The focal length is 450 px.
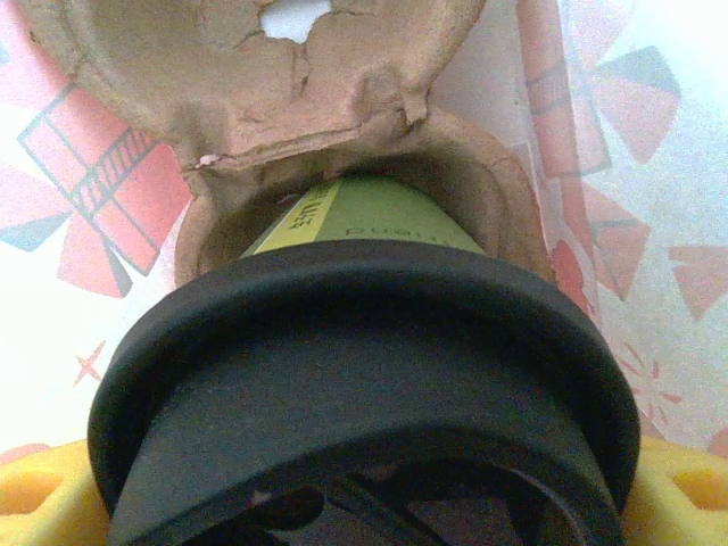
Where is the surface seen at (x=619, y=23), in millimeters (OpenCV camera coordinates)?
(76, -75, 131)

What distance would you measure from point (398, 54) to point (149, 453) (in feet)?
0.370

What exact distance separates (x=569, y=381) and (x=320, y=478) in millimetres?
42

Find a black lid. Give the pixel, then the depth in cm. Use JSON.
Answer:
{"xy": [364, 341], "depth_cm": 5.8}

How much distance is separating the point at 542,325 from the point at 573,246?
0.381 feet

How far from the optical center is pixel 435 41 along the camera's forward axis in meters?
0.117

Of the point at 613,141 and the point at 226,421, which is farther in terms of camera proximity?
the point at 613,141

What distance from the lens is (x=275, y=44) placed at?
0.140m

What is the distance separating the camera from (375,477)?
74 mm

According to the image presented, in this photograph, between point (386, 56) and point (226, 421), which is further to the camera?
point (386, 56)

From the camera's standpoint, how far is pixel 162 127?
0.132 metres

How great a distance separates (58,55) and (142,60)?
2.1 centimetres

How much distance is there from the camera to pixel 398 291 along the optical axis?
0.201 feet

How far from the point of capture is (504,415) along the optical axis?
0.179 feet

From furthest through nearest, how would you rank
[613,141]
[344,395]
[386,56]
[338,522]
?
[613,141] → [386,56] → [338,522] → [344,395]

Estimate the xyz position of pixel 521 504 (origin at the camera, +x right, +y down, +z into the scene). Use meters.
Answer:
(0.028, 0.040, 0.079)

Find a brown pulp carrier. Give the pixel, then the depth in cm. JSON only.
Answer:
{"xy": [284, 68], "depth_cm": 13.7}

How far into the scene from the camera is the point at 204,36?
0.140m

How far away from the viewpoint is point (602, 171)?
152mm

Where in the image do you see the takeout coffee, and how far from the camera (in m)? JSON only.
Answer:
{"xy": [364, 215], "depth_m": 0.091}
